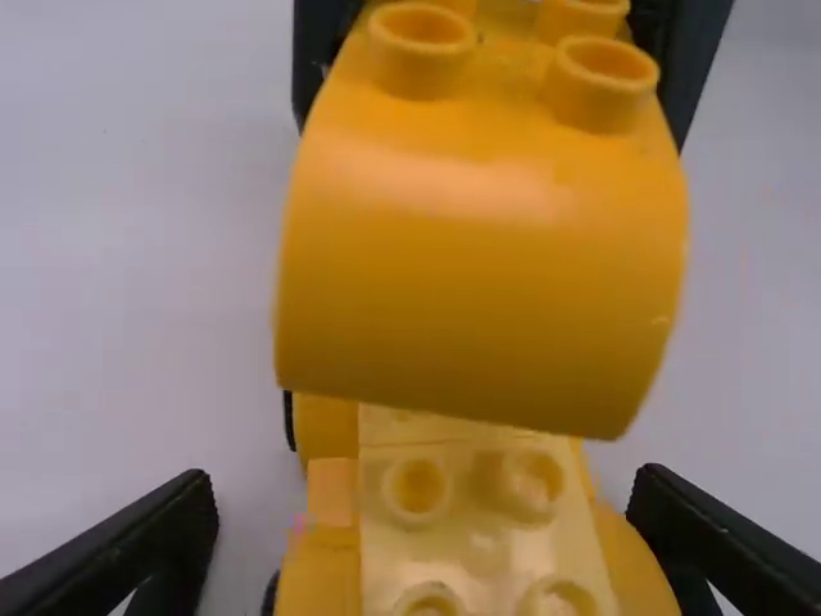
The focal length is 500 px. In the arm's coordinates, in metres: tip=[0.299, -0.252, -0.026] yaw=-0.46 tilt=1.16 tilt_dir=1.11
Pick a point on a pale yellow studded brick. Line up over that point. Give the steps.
Pale yellow studded brick: pixel (480, 552)
Spot straight below the gripper: (424, 494)
Error right in the picture ~ 0.007 m
Error up in the picture ~ -0.017 m
Picture right, in the arm's axes = (cos(yaw), sin(yaw)) = (cos(-0.46), sin(-0.46)) = (0.896, -0.444)
Picture up, in the arm's axes = (-sin(yaw), cos(yaw)) = (0.444, 0.896)
Move = error right * picture right + error up * picture up = 0.007 * (0.896, -0.444) + (-0.017) * (0.444, 0.896) = (-0.001, -0.018) m
New position = tip + move = (0.299, -0.252) + (-0.001, -0.018) = (0.298, -0.270) m
Distance to move = sqrt((-0.001)**2 + (-0.018)**2) = 0.018 m
Already lined up (within 0.02 m)? 0.018 < 0.02, so yes
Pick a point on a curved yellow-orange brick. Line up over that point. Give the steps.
Curved yellow-orange brick: pixel (475, 282)
Spot straight below the gripper: (424, 494)
Error right in the picture ~ 0.003 m
Error up in the picture ~ -0.008 m (measured parallel to the ground, though from here the point appears above the landing spot)
Picture right, in the arm's axes = (cos(yaw), sin(yaw)) = (cos(-0.46), sin(-0.46)) = (0.896, -0.444)
Picture up, in the arm's axes = (-sin(yaw), cos(yaw)) = (0.444, 0.896)
Move = error right * picture right + error up * picture up = 0.003 * (0.896, -0.444) + (-0.008) * (0.444, 0.896) = (-0.001, -0.009) m
New position = tip + move = (0.299, -0.252) + (-0.001, -0.009) = (0.298, -0.261) m
Distance to move = sqrt((-0.001)**2 + (-0.009)**2) = 0.009 m
Already lined up (within 0.02 m)? 0.009 < 0.02, so yes
